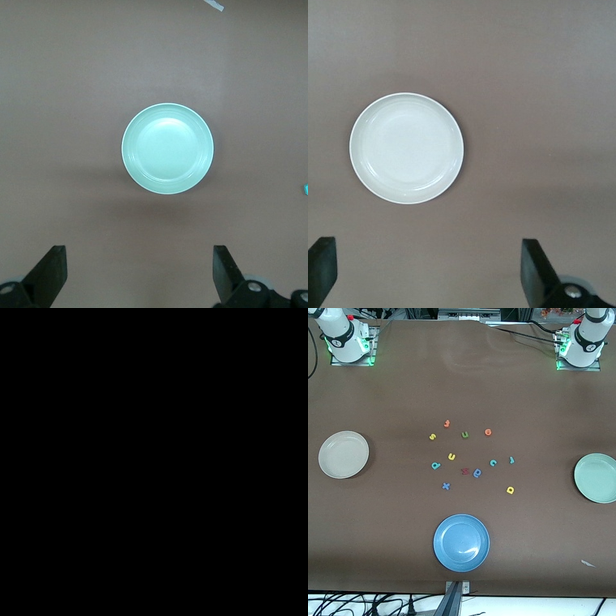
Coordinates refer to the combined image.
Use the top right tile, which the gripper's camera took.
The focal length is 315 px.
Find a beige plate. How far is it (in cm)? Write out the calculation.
Location: (406, 147)
Edge pixels: (349, 148), (463, 148)
Size in pixels = 463 − 349 = 114 px
True size ≈ 19.9 cm
Depth = focal length × true size / size in pixels = 315 × 19.9 / 114 = 55.0 cm
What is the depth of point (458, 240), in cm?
59.3
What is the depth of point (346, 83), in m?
0.550
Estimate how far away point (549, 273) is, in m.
0.116
